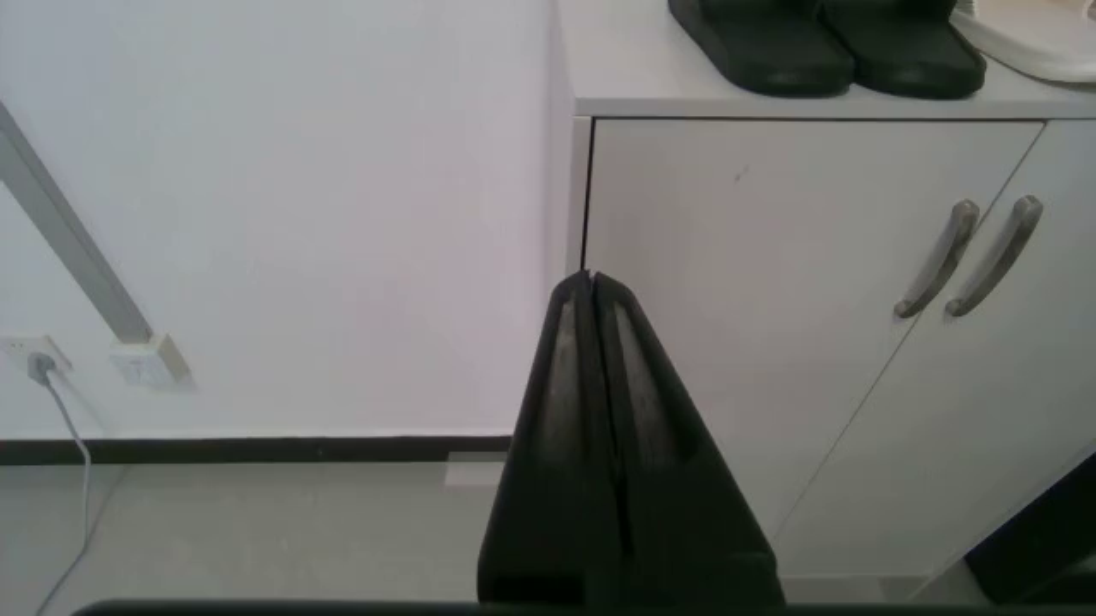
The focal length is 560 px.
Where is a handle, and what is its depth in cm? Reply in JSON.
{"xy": [964, 213], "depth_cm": 29.7}
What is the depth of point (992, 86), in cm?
27.2
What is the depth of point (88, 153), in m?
0.523
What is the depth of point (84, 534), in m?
0.776
